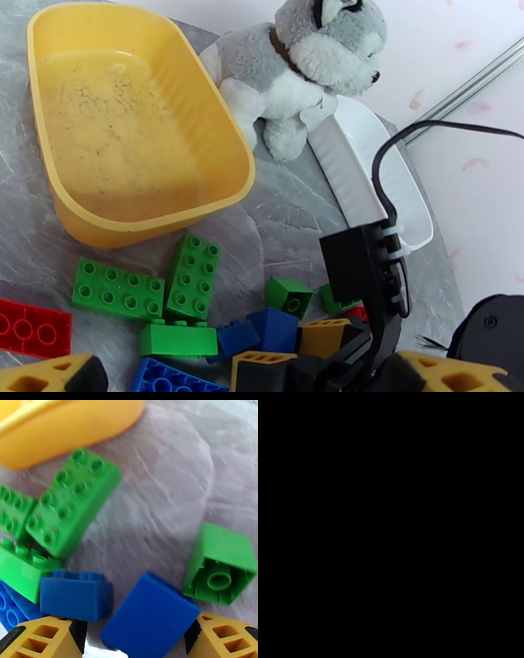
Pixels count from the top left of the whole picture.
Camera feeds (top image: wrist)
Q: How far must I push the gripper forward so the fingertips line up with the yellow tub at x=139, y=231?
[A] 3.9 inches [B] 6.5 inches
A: A
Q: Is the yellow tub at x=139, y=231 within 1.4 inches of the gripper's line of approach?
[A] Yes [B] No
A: B
